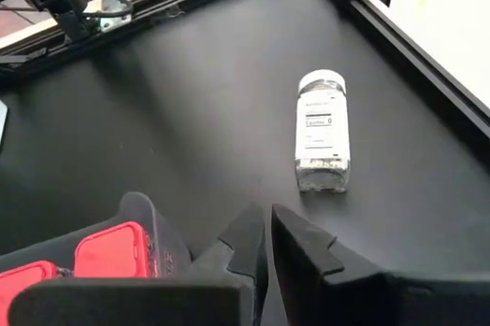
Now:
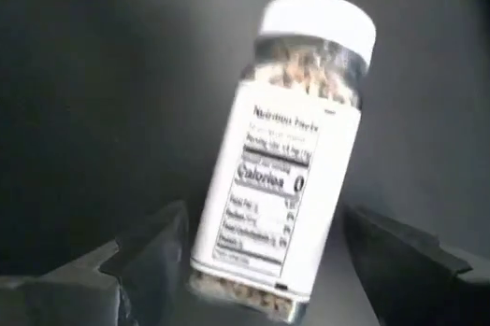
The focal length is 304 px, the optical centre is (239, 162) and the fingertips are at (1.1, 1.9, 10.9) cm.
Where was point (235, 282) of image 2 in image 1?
[316, 159]
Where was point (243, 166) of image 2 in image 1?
[307, 121]
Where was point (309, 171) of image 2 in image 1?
[331, 116]
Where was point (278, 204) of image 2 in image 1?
[324, 128]
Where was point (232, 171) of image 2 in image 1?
[304, 124]
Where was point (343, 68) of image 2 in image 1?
[334, 87]
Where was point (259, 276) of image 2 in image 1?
[325, 153]
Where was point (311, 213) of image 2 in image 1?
[338, 128]
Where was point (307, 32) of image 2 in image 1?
[316, 79]
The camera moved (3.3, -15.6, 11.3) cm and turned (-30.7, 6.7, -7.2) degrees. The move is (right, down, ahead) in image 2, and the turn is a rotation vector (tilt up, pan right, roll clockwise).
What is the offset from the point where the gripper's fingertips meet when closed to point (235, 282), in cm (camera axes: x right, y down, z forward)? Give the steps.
In image 1: (316, 159)
Lens distortion: small
With the camera's turn undone = (316, 159) rotated by (30.7, -6.7, 7.2) degrees = (298, -10)
Disparity in y = -10 - 282 = -292 px
Pixels from centre = -10 - 162 = -172 px
Depth = (focal length × move down - pixels from centre × move ahead) / disparity = (304 × (-15.6) - (-172) × 11.3) / (-292) = (-4742.4 - (-1943.6)) / (-292) = -2798.8 / (-292) = 9.6 cm
Right of the camera = (x - centre x) × depth / focal length = (235 - 239) × 9.6 / 304 = -0.1 cm
Down from the camera = (y - centre y) × depth / focal length = (282 - 162) × 9.6 / 304 = 3.8 cm
From the fingertips = (right, down, depth) - fingertips = (-0.1, 3.8, 9.6) - (1.1, 1.9, 10.9) = (-1.2, 1.9, -1.3) cm
Would the fingertips close on that exact spot? maybe
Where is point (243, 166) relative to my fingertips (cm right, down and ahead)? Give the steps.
In image 1: (307, 121)
Lens distortion: small
With the camera's turn undone = (307, 121) rotated by (30.7, -6.7, 7.2) degrees = (299, -65)
Disparity in y = -65 - 166 = -231 px
Pixels from centre = -65 - 162 = -227 px
Depth = (focal length × move down - pixels from centre × move ahead) / disparity = (304 × (-15.6) - (-227) × 11.3) / (-231) = (-4742.4 - (-2565.1)) / (-231) = -2177.3 / (-231) = 9.4 cm
Right of the camera = (x - centre x) × depth / focal length = (243 - 239) × 9.4 / 304 = 0.1 cm
Down from the camera = (y - centre y) × depth / focal length = (166 - 162) × 9.4 / 304 = 0.1 cm
From the fingertips = (right, down, depth) - fingertips = (0.1, 0.1, 9.4) - (1.1, 1.9, 10.9) = (-1.0, -1.8, -1.5) cm
Would the fingertips close on that exact spot? no
